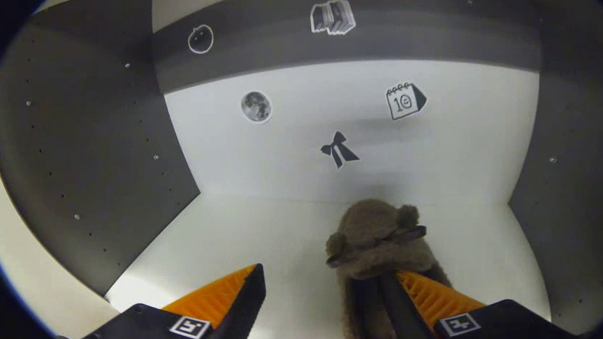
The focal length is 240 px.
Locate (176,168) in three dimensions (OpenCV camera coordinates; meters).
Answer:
(-0.205, -0.003, 0.341)

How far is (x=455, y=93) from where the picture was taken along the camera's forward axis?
18.8 cm

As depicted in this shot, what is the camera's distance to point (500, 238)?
0.185 metres

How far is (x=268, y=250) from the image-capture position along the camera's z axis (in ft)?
0.839

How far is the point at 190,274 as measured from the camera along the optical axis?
22.8 centimetres

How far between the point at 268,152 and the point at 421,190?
206 mm

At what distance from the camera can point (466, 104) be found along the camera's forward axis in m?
0.190

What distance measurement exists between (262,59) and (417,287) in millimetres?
274

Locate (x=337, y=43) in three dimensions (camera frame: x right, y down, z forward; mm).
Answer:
(34, -145, 201)

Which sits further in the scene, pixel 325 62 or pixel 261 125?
pixel 261 125

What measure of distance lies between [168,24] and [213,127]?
0.655ft

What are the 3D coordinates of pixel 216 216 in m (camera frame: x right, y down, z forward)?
(-0.130, 0.081, 0.331)

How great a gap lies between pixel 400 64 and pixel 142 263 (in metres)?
0.420

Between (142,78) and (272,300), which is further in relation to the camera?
(142,78)

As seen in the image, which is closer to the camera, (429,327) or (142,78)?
(429,327)

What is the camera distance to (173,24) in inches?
8.94

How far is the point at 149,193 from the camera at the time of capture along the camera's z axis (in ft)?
0.941

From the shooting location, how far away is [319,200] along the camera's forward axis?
1.052 ft

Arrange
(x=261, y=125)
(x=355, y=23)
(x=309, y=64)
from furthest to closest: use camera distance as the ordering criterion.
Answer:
(x=261, y=125) → (x=309, y=64) → (x=355, y=23)

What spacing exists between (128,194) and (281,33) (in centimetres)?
29.7

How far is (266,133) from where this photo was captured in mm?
287

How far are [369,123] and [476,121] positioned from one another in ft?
0.406

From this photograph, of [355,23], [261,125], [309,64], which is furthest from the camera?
[261,125]
